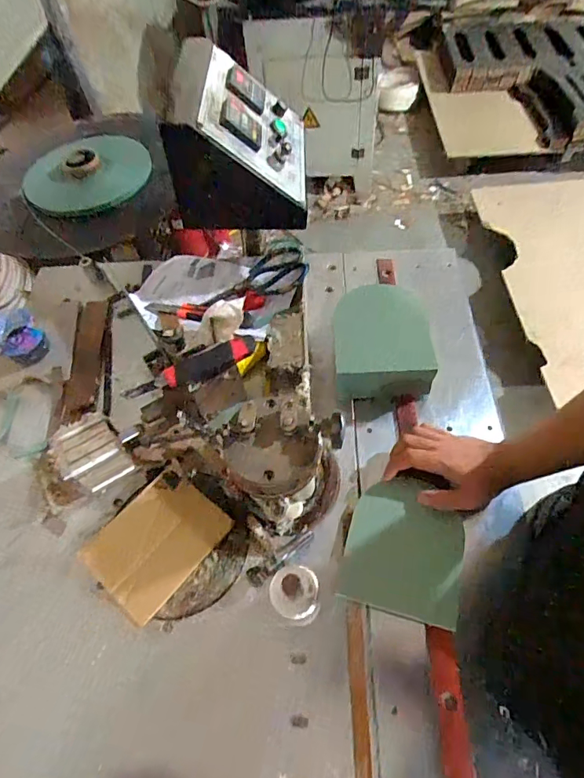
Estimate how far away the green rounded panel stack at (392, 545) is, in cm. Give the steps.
Opposite edges: (421, 481), (387, 613)
Physical span ≈ 17.8 cm
Apparent span = √((421 - 387)² + (613 - 481)²) = 136 px
Focal length ≈ 450 px
Distance = focal length × physical span / apparent span = 450 × 17.8 / 136 = 58.9 cm
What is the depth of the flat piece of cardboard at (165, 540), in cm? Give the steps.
Opposite edges: (202, 492), (107, 596)
Physical span ≈ 18.9 cm
Apparent span = √((202 - 107)² + (596 - 492)²) = 141 px
Distance = focal length × physical span / apparent span = 450 × 18.9 / 141 = 60.3 cm
